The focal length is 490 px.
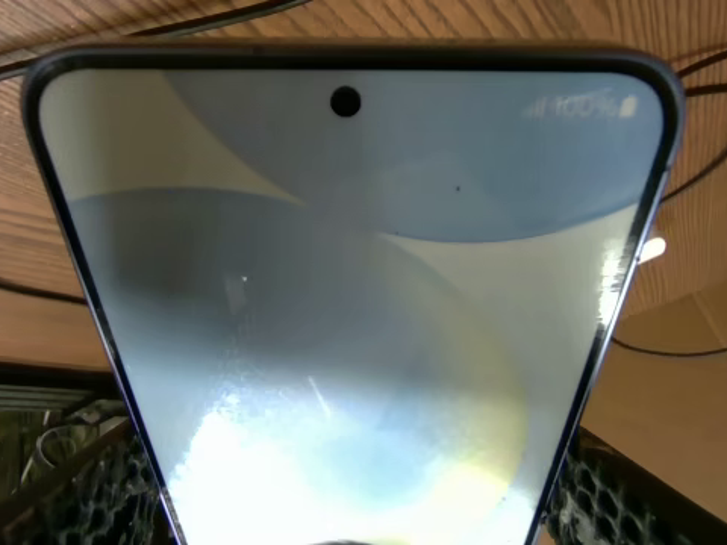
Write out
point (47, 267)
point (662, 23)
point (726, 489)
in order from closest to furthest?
1. point (662, 23)
2. point (47, 267)
3. point (726, 489)

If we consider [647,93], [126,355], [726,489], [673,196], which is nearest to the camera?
[647,93]

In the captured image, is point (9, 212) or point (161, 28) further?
point (9, 212)

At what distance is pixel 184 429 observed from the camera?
0.277ft

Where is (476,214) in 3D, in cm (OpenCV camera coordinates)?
(1.4, -0.7, 6.3)

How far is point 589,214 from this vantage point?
0.206 ft

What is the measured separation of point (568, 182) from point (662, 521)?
0.147ft

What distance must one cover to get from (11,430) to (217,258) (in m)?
1.560

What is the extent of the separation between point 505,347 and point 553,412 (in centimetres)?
1.7

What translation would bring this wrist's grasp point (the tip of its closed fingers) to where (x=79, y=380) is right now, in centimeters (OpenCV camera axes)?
(-26.1, 6.6, 35.5)

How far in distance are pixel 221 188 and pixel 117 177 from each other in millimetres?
13

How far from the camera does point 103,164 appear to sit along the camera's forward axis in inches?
2.40

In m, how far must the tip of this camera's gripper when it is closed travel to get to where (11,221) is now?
0.259

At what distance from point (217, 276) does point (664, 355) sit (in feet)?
2.932

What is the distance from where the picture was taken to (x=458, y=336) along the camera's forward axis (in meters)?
0.073

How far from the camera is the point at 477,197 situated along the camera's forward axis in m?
0.062

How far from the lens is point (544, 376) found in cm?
7.6

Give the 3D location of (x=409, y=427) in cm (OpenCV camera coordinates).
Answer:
(0.8, 2.6, 8.3)

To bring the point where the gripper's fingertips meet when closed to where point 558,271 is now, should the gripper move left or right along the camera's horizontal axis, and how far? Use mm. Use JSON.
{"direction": "right", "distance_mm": 28}

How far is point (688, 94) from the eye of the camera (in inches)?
12.17

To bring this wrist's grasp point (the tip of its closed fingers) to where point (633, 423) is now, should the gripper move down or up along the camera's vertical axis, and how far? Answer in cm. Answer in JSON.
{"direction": "down", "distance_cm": 20.9}

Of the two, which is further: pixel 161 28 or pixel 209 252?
pixel 161 28

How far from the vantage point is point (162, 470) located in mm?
88

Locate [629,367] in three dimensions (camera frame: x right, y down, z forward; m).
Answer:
(0.443, 0.158, 0.814)

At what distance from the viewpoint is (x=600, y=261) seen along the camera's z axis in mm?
66

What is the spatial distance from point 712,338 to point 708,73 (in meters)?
0.616

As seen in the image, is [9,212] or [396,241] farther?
[9,212]
